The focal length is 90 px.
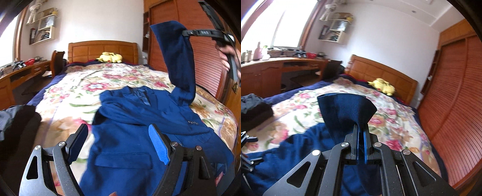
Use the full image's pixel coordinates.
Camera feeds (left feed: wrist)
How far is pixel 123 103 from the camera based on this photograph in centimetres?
37.4

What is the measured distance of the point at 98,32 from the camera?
4.725ft

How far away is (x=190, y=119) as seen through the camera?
0.28 m

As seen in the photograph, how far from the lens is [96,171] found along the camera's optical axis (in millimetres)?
144

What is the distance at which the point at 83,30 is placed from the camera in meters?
1.33

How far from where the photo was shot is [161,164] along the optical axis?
0.16 metres

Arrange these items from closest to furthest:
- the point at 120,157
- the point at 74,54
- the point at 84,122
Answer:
the point at 120,157 → the point at 84,122 → the point at 74,54

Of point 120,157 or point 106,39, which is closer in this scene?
point 120,157

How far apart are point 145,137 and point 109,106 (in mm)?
165

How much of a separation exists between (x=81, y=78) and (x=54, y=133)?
0.65 m

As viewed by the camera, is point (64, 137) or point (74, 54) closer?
point (64, 137)

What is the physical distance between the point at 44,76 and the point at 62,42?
2.752ft

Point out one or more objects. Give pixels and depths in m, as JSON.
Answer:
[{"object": "jacket", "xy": [135, 114], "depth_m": 0.324}]

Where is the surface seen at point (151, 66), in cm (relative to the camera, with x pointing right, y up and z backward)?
(61.2, 65.2, -156.4)

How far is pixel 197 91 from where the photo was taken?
0.57m

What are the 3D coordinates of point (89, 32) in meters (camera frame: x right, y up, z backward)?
(-0.549, 1.336, -1.397)

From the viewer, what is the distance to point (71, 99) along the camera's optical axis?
44.4cm

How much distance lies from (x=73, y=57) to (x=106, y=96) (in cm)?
149.5
